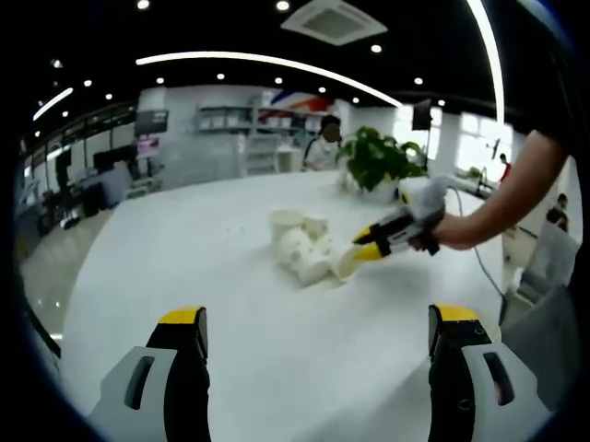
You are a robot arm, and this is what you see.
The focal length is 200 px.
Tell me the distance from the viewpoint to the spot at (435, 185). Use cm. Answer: around 25.8 centimetres
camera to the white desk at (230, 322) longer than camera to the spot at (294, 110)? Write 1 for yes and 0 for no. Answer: 0
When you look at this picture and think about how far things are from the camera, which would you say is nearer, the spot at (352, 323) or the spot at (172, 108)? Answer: the spot at (352, 323)
